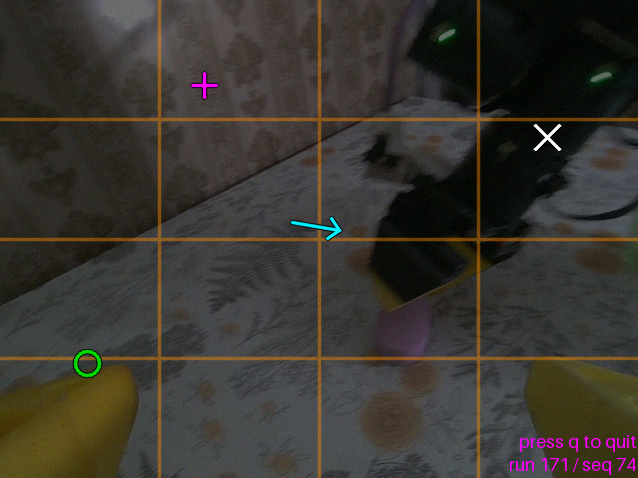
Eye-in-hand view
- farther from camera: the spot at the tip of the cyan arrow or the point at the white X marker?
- The spot at the tip of the cyan arrow.
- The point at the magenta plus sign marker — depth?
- 516 mm.
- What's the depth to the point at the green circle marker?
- 341 mm.
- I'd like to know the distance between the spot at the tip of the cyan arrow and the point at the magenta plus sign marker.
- 271 mm.
